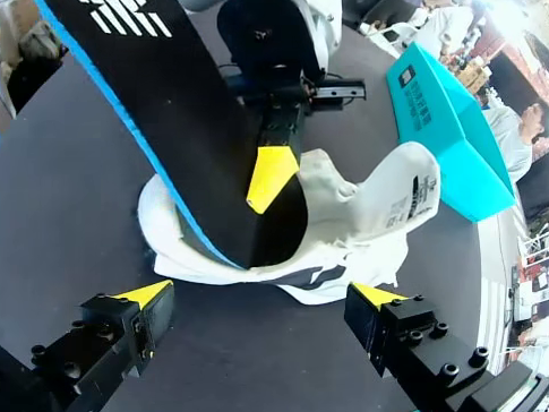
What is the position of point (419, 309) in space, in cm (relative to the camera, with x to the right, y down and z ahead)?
(5.2, 3.7, 6.7)

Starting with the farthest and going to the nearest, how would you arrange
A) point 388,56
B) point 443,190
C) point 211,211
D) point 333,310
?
1. point 388,56
2. point 443,190
3. point 333,310
4. point 211,211

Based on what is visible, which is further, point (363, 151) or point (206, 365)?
point (363, 151)

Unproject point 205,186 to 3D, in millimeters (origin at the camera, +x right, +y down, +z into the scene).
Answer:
(-30, -9, 101)

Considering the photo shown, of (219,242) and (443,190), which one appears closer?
(219,242)

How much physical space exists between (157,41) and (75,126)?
0.258 m

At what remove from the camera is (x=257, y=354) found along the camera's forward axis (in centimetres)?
20.7

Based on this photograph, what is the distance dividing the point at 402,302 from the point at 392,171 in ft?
0.378

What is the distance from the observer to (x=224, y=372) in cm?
18.9

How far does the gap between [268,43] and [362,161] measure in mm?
262

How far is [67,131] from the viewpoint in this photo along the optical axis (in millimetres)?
207

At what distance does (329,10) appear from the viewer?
0.176 m

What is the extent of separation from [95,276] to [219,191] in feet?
0.584

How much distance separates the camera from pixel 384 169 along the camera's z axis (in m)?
0.171

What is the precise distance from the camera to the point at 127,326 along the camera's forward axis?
2.39 inches

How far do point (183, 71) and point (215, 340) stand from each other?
8.67 inches

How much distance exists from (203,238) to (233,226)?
23mm

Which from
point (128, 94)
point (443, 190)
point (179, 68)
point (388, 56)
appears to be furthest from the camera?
point (388, 56)

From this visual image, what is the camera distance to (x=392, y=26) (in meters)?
1.339

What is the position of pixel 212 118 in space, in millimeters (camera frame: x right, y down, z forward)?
(-29, -41, 104)

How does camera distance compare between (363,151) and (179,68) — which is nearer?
(179,68)

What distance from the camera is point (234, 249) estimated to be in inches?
4.96

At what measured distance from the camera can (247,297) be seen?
0.742 feet
